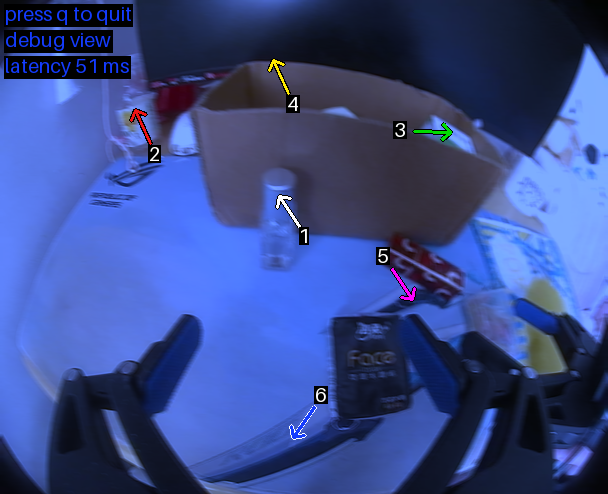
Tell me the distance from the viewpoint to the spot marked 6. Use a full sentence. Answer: Seen from the camera, the spot marked 6 lies at a depth of 108 millimeters.
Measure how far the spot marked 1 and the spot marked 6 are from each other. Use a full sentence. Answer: Measured in 3D, the distance from the spot marked 1 to the spot marked 6 is 142 millimeters.
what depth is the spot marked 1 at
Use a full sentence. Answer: The depth of the spot marked 1 is 124 millimeters.
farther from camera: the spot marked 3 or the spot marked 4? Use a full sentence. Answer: Between the spot marked 3 and the spot marked 4, the one lying at greater depth is the spot marked 4.
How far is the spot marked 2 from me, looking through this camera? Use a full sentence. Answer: Along the camera's viewing axis, the spot marked 2 is 206 millimeters out.
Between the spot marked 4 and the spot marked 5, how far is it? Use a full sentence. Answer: The distance separating the spot marked 5 and the spot marked 4 is roughly 273 millimeters.
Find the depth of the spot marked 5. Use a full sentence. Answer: The depth at the spot marked 5 is 170 millimeters.
